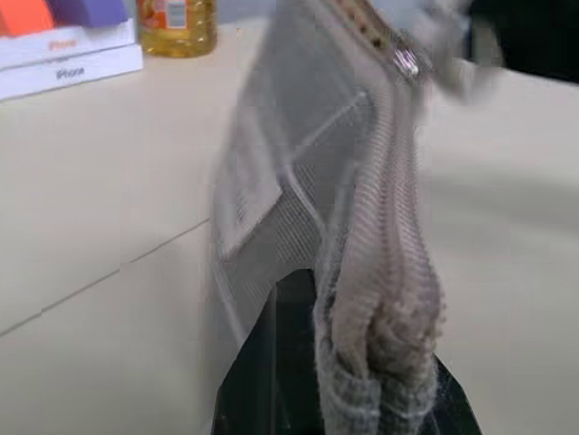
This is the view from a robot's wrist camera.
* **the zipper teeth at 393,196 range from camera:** 2.8 inches
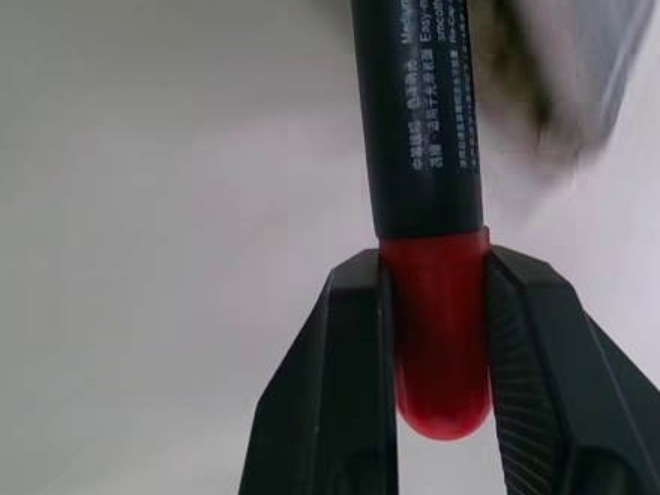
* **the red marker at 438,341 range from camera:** 3.5 inches
